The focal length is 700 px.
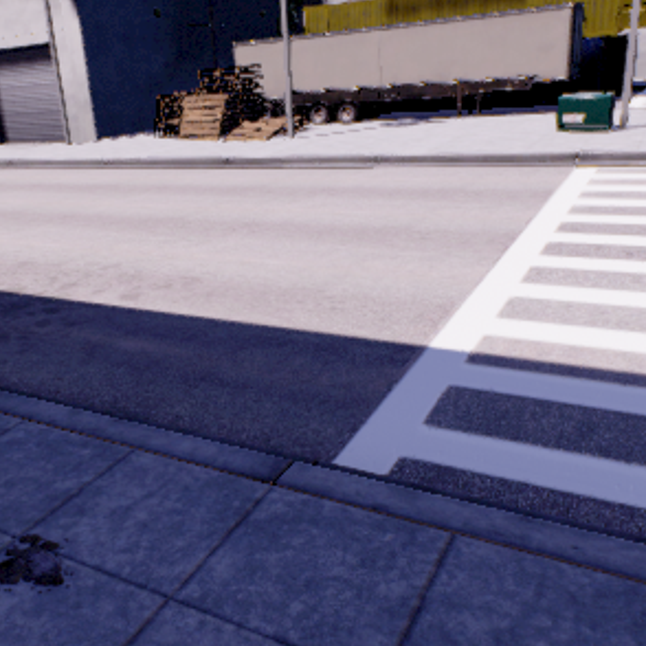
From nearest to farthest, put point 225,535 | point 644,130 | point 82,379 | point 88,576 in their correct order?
point 88,576, point 225,535, point 82,379, point 644,130

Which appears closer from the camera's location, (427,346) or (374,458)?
(374,458)

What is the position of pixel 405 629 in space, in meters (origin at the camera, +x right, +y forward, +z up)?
(0.39, 3.72, -1.58)

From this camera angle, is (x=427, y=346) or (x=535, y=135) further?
(x=535, y=135)

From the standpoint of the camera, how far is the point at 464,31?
30602 mm

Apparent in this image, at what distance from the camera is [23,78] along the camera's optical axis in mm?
32947

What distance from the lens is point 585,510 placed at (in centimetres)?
512

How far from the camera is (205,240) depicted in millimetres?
13041

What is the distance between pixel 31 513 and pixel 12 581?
2.29 ft

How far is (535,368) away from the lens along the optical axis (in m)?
7.32

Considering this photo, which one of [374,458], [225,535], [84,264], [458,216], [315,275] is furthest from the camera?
[458,216]

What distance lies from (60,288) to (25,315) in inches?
47.4

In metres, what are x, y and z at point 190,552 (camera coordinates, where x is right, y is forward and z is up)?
(-0.84, 4.26, -1.42)

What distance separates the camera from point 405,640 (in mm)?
3649

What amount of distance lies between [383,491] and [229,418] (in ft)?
6.76

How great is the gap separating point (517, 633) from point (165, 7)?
1487 inches

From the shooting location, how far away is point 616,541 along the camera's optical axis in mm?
4358

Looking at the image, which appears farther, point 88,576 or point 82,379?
point 82,379

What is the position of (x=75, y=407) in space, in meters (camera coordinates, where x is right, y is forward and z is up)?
(-2.43, 6.56, -0.83)

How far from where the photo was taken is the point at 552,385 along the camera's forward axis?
22.8 ft

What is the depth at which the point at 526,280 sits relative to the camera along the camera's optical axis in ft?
32.7

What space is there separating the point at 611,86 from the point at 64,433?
115 feet

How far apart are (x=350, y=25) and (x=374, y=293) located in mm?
31033
